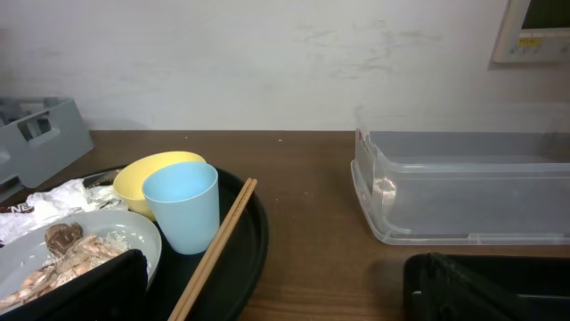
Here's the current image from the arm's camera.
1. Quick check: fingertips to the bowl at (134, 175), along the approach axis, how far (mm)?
~289 millimetres
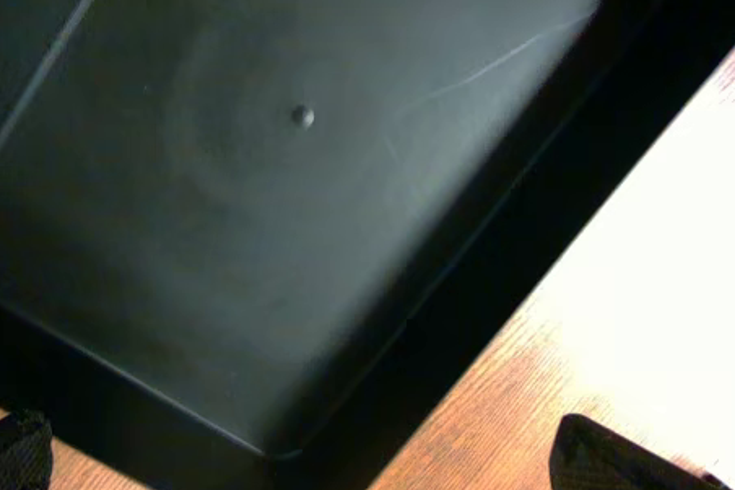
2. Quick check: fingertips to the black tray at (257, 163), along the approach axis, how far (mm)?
~122 millimetres
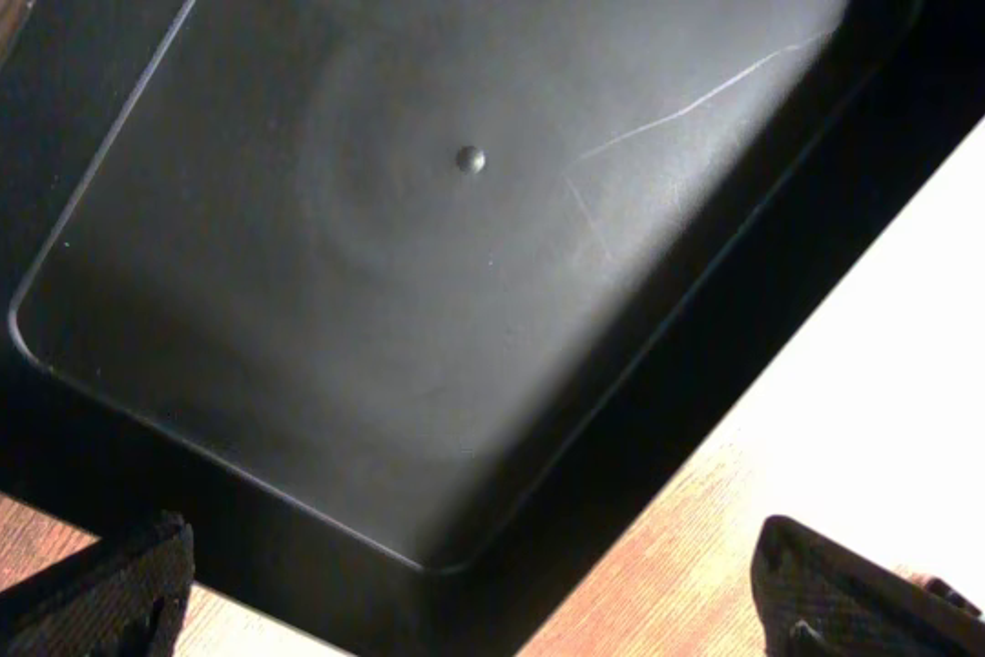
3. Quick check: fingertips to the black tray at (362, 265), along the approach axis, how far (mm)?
~99 millimetres
